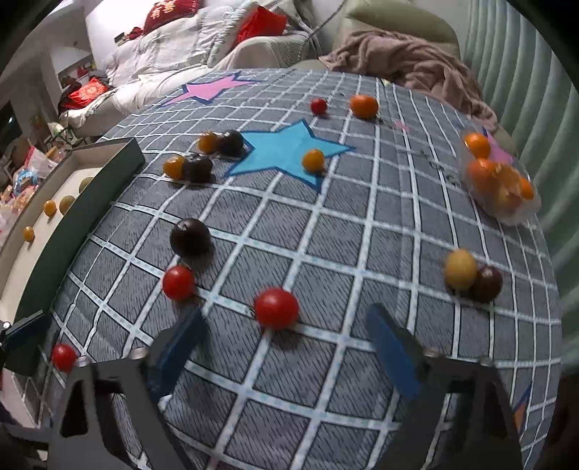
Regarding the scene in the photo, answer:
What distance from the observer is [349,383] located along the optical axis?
95 mm

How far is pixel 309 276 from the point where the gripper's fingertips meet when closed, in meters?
0.024

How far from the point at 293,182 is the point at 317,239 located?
0.059 metres

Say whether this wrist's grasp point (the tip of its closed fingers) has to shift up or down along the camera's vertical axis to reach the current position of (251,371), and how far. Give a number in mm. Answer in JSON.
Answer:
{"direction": "down", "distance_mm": 27}

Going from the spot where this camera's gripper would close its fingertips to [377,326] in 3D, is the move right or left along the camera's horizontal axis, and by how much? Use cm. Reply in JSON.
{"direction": "right", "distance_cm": 4.4}

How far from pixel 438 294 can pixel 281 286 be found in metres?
0.103

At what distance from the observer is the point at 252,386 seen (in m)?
0.096

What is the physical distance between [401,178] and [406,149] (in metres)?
0.065

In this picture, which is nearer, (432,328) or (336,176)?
(432,328)

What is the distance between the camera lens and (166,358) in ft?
0.222

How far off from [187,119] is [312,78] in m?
0.279

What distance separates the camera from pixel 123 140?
0.192m

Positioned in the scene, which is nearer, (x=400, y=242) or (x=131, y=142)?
(x=400, y=242)

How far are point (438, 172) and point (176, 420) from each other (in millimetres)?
304

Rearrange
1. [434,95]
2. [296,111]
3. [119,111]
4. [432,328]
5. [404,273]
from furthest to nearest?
[119,111], [434,95], [296,111], [404,273], [432,328]

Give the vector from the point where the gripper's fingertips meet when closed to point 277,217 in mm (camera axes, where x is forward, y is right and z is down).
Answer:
(26, -5, -58)

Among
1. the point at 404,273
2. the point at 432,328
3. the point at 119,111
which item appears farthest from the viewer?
the point at 119,111

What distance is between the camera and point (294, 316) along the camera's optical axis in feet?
0.346

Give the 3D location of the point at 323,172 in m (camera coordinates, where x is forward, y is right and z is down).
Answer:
(0.181, 0.034, -0.064)

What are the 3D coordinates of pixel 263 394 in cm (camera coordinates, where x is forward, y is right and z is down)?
(9.4, -1.0, 7.4)

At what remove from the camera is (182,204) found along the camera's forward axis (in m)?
0.166

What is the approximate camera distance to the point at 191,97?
33.3 centimetres

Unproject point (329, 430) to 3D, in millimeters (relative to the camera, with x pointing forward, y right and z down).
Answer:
(81, 22, 91)

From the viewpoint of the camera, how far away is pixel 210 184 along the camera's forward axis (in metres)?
0.177

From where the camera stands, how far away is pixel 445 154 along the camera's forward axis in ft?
0.688

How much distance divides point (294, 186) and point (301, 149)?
5.8 cm

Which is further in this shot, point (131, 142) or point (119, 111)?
point (119, 111)
